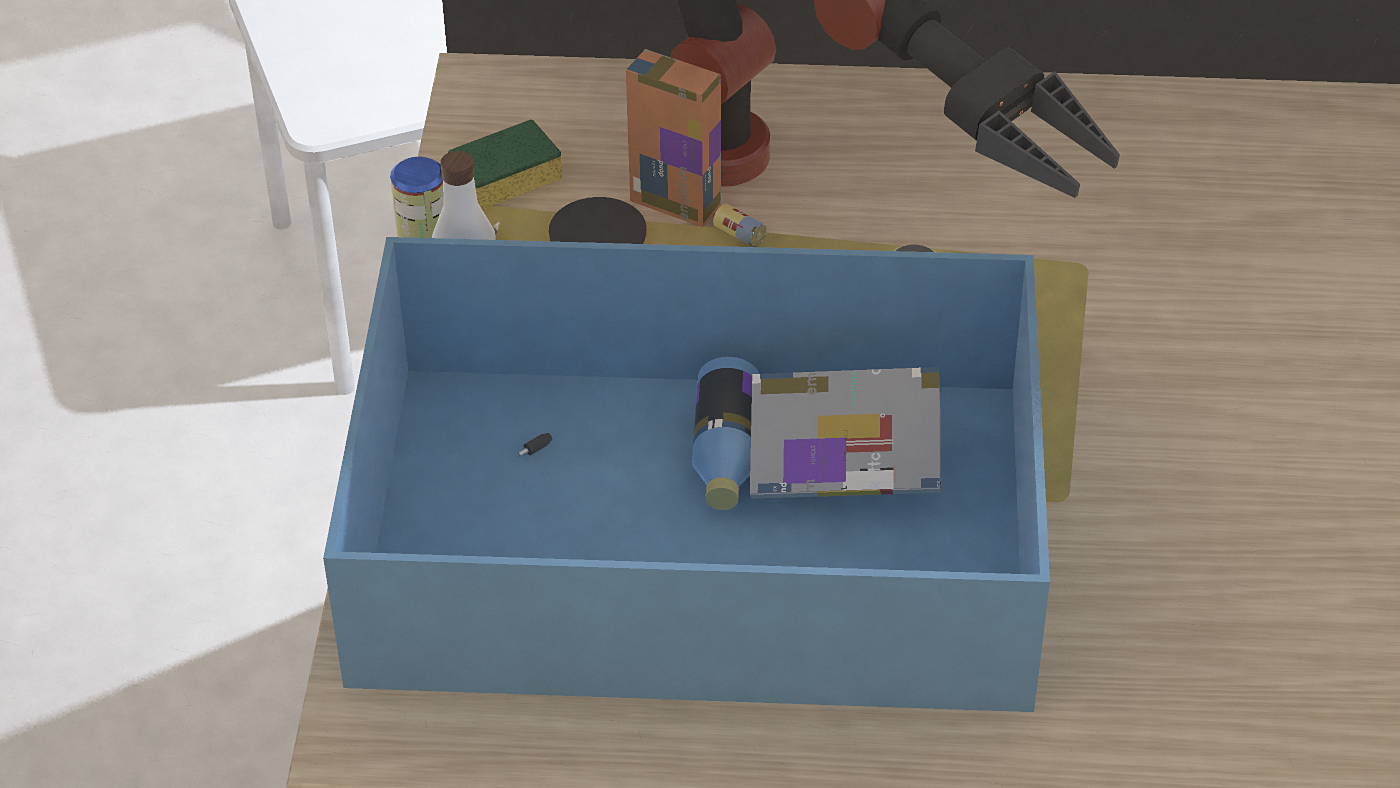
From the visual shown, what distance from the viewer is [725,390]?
2.60 metres

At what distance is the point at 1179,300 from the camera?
2772 mm

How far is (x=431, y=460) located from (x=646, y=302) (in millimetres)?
251

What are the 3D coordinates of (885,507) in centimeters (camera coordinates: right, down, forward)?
(17.1, 10.5, 257.1)

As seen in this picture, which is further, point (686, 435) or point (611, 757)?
point (686, 435)

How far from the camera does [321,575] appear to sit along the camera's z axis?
374.5 centimetres

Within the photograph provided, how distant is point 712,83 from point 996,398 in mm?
419

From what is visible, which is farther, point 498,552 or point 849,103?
point 849,103

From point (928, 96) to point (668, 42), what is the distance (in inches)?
13.09

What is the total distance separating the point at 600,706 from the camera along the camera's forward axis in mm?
2414

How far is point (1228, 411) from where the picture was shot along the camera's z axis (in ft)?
8.73

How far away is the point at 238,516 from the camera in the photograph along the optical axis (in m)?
3.82

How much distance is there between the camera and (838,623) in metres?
2.33

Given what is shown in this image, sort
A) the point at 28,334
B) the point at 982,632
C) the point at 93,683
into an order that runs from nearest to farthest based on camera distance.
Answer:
the point at 982,632 < the point at 93,683 < the point at 28,334

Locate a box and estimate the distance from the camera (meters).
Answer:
[674,137], 2.788 meters

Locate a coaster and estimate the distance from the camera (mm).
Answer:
(598, 222), 2854 mm

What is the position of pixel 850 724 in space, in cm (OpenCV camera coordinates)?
(13.0, 28.4, 239.7)

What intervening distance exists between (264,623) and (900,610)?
1.56m

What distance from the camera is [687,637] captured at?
7.733 feet
